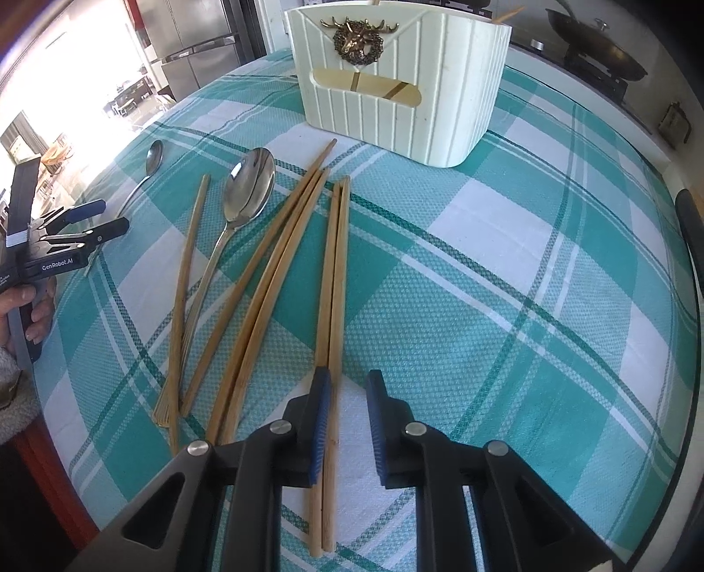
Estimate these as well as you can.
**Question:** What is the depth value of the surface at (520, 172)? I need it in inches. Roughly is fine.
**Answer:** Approximately 7in

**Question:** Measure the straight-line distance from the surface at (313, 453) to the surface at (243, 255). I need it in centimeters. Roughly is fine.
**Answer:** Approximately 14cm

